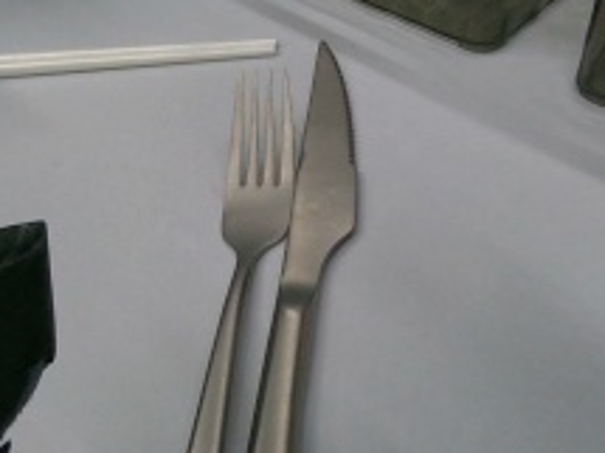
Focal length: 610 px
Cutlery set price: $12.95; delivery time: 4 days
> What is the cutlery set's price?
$12.95
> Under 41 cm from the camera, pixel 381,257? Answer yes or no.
Yes
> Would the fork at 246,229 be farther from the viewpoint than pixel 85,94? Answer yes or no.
No
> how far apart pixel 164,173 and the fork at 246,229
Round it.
Best guess: 4 cm.
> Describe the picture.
A fork and a serrated knife lie side by side on a pale grey surface, with a thin white stick-like object at the upper left and dark objects at the edges.
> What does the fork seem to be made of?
Metal, likely stainless steel
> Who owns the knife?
The photo doesn't show who owns the knife, so I can't tell.
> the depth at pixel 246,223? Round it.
Maybe 20 cm.
